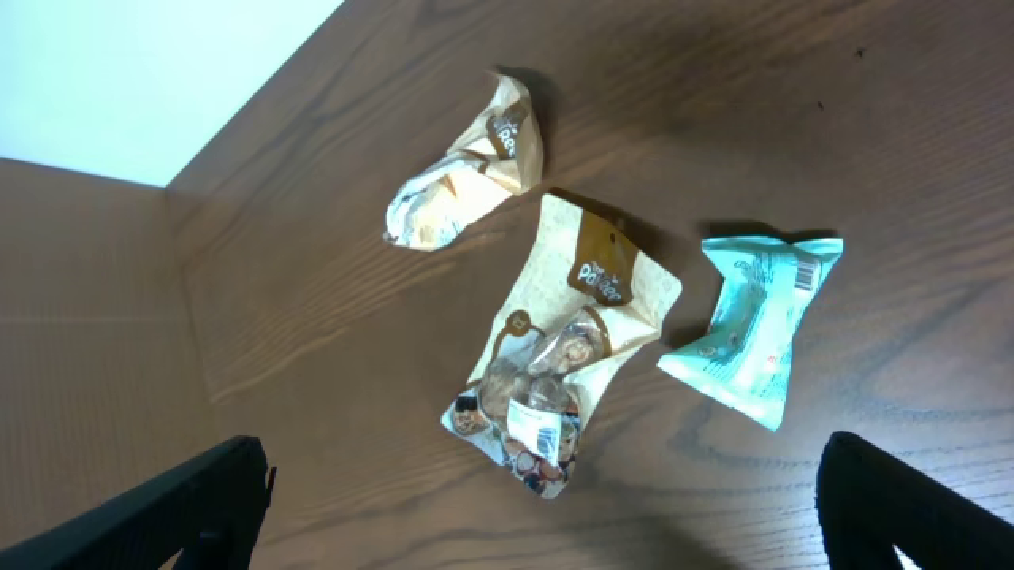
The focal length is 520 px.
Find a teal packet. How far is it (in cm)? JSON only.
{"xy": [734, 364], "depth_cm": 32.5}
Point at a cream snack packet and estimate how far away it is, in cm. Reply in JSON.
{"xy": [593, 295], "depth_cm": 40.4}
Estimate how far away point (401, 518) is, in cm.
51.8
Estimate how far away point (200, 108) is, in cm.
66.1
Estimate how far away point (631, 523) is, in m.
0.40
